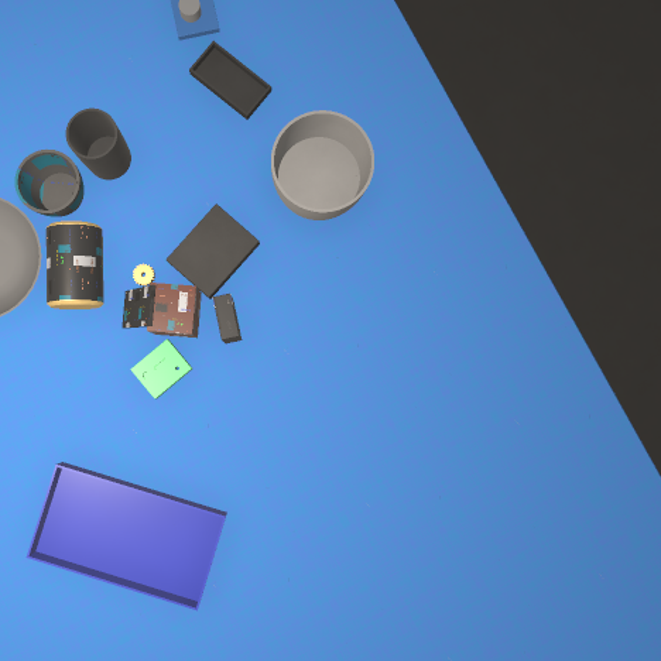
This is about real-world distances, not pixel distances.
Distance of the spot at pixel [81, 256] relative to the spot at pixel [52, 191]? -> 138 mm
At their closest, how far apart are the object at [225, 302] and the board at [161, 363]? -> 57 mm
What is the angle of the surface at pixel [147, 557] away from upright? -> 90 degrees
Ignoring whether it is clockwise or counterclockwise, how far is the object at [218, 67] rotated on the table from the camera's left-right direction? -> 39 degrees
